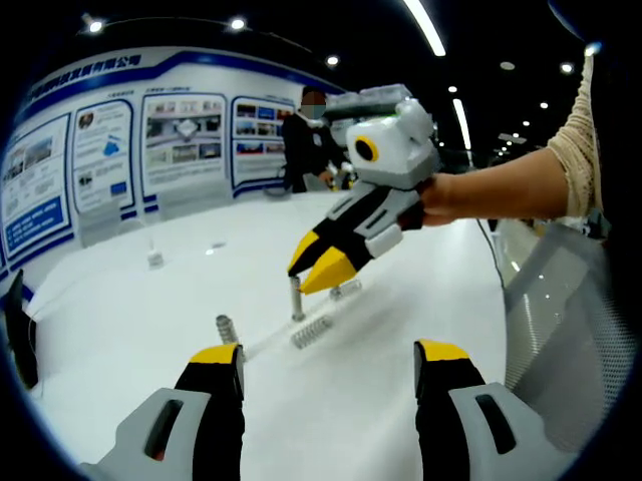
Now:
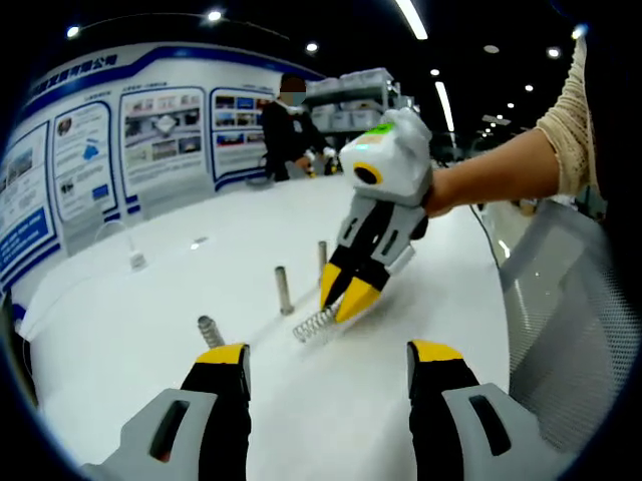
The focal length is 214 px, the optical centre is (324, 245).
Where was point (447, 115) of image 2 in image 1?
[465, 133]
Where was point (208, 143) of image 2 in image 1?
[228, 151]
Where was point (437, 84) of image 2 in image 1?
[455, 101]
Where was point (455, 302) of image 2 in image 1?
[459, 318]
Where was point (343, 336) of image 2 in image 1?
[349, 343]
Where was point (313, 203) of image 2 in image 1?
hidden
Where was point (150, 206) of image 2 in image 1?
[169, 208]
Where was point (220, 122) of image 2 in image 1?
[240, 131]
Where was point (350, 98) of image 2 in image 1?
[369, 113]
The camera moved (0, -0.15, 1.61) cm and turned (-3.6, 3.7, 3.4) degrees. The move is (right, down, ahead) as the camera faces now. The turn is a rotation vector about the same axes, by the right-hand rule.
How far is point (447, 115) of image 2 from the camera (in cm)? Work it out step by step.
In image 1: (465, 133)
Lens distortion: too large to triangulate
Estimated depth ~ 363.5 cm
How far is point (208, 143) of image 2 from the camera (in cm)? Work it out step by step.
In image 1: (228, 151)
Lens distortion: too large to triangulate
Estimated depth ~ 181.1 cm
